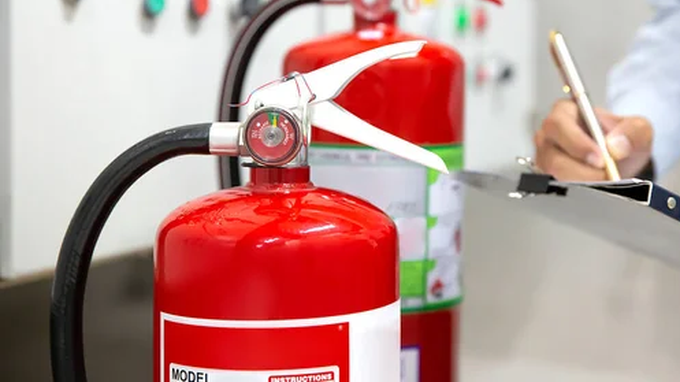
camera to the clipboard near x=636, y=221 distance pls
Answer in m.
1.190m or so.
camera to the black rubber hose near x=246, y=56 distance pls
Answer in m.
1.288m or so.
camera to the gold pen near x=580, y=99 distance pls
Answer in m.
1.296m or so.
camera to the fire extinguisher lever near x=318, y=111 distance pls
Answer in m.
1.023m or so.
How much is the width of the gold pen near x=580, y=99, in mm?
12mm or so.
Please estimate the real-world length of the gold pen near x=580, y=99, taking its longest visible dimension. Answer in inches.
I'd guess 5.3in.
